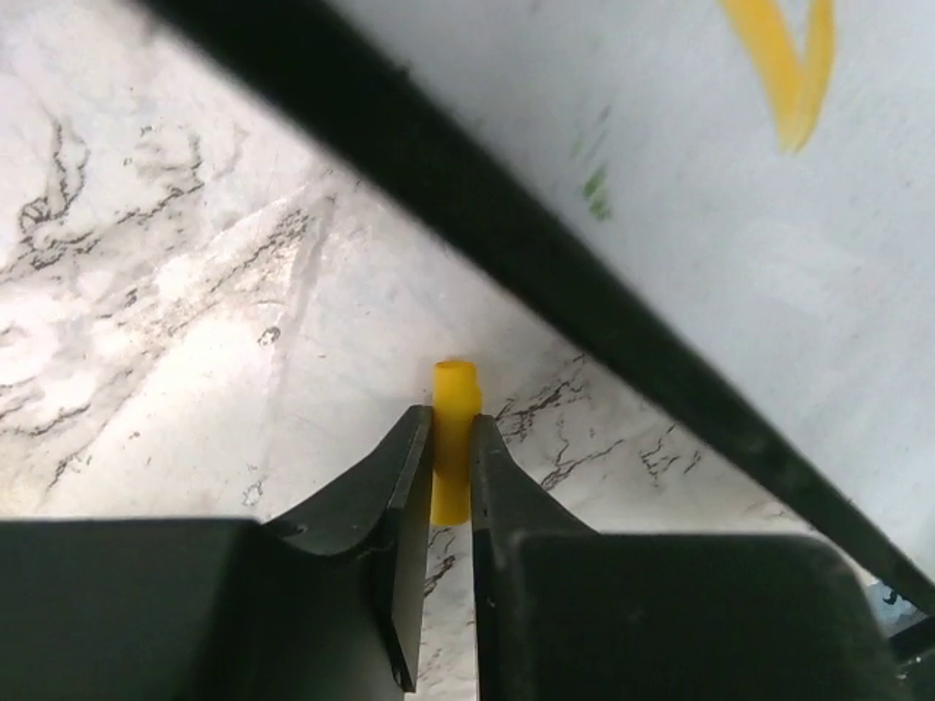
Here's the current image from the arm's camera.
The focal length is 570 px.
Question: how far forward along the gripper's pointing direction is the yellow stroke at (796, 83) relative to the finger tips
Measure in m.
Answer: approx. 0.069 m

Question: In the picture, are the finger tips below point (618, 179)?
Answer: yes

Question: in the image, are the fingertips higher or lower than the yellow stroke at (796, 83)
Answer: lower

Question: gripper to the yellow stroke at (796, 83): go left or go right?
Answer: right

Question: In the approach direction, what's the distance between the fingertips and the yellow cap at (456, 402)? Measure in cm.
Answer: approx. 0.5 cm

